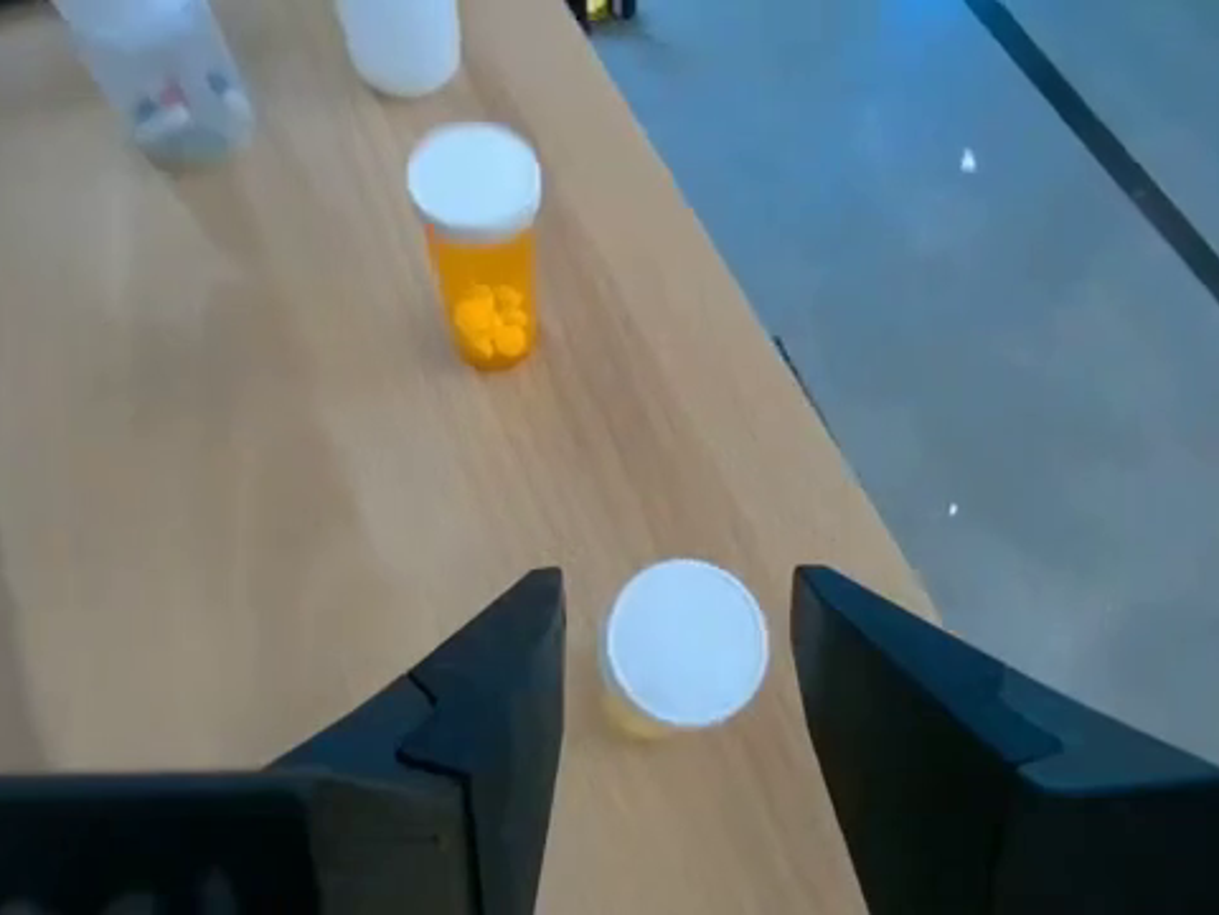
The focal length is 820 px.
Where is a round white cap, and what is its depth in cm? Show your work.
Position in the image: (684, 623)
Opposite edges: (616, 608), (761, 681)
Span in pixels = √((761 - 616)² + (681 - 608)²) = 162 px
Actual span ≈ 2.5 cm
Distance from the camera = focal length · actual span / span in pixels = 820 · 2.5 / 162 = 12.7 cm
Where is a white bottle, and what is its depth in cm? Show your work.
Position in the image: (389, 52)
Opposite edges: (349, 48), (458, 48)
Span in pixels = 458 - 349 = 109 px
Actual span ≈ 3.1 cm
Distance from the camera = focal length · actual span / span in pixels = 820 · 3.1 / 109 = 23.3 cm
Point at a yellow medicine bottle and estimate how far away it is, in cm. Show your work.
Position in the image: (476, 166)
Opposite edges: (427, 246), (532, 246)
Span in pixels = 532 - 427 = 105 px
Actual span ≈ 2.2 cm
Distance from the camera = focal length · actual span / span in pixels = 820 · 2.2 / 105 = 17.2 cm
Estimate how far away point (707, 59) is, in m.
1.599
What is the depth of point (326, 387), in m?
0.209
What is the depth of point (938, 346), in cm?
138.7
